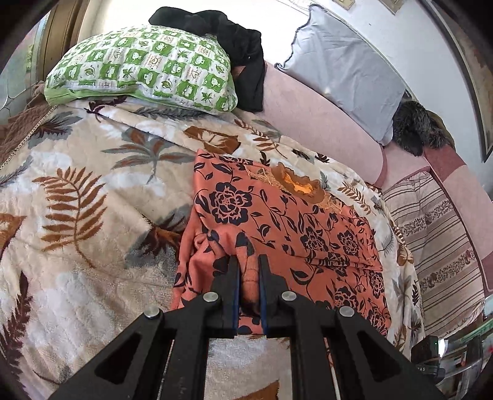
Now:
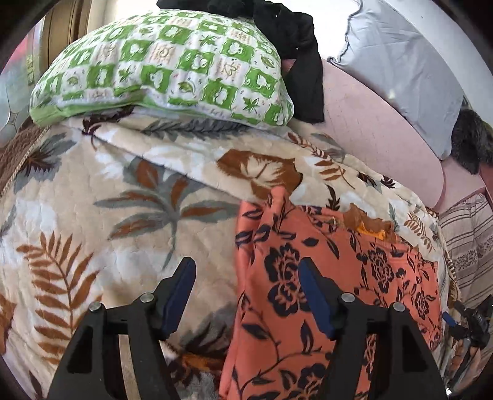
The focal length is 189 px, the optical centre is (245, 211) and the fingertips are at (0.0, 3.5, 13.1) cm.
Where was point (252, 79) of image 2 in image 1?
[208, 80]
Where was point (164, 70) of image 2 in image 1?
[153, 73]
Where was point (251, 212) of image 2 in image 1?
[203, 154]
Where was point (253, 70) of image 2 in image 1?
[209, 75]
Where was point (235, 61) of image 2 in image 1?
[198, 68]
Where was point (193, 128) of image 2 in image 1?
[167, 113]
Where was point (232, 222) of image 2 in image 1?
[191, 163]
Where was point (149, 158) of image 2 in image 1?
[139, 128]
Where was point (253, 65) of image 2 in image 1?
[210, 71]
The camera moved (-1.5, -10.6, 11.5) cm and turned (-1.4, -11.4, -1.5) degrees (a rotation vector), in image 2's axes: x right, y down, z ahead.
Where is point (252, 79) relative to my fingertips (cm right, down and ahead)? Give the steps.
Same point in image 1: (208, 80)
Lens distortion: too large to triangulate
Depth by eye ≈ 21.3 cm
Right of the camera ≈ 0.9 cm
Down from the camera ≈ -18.2 cm
Offset = (right, down, depth) − fingertips = (0.9, -18.2, 21.3) − (0.0, 3.5, 13.1) = (0.9, -21.7, 8.2) cm
Between the fingers? no
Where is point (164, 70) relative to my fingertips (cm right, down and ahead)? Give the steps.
Same point in image 1: (153, 73)
Lens distortion: too large to triangulate
Depth by eye ≈ 18.0 cm
Right of the camera ≈ -10.8 cm
Down from the camera ≈ -18.6 cm
Offset = (right, down, depth) − fingertips = (-10.8, -18.6, 18.0) − (0.0, 3.5, 13.1) = (-10.8, -22.1, 4.9) cm
Between the fingers? no
